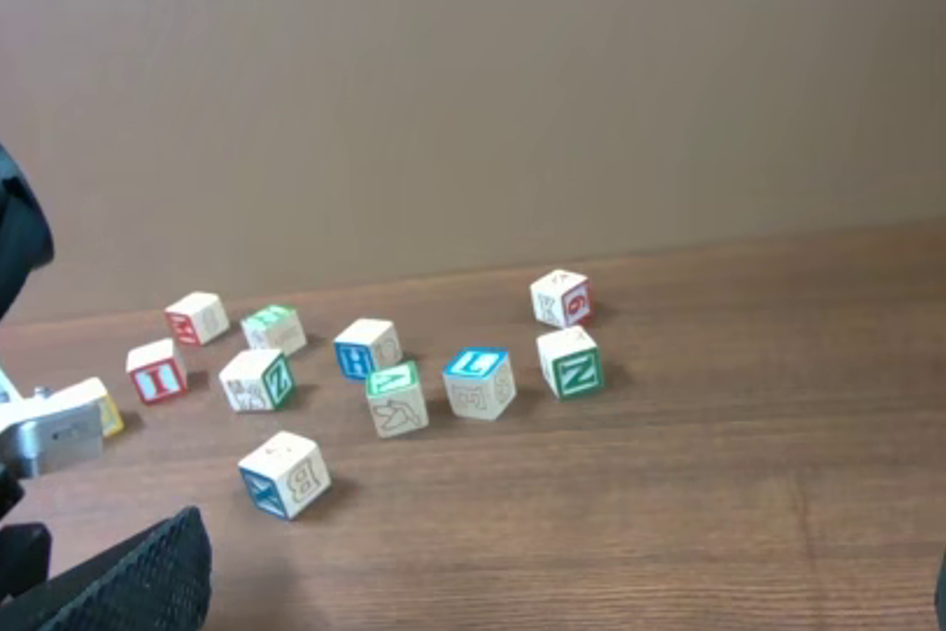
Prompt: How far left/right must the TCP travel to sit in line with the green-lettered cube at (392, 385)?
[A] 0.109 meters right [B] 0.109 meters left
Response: B

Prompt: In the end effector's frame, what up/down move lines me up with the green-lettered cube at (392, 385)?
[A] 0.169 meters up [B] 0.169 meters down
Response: B

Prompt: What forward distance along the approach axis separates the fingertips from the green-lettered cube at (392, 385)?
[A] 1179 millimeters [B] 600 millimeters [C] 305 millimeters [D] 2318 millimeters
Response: C

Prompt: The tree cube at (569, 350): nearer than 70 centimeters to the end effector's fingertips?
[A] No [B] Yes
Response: B

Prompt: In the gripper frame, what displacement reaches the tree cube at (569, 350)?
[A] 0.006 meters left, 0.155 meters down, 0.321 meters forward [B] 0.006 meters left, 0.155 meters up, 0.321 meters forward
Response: A

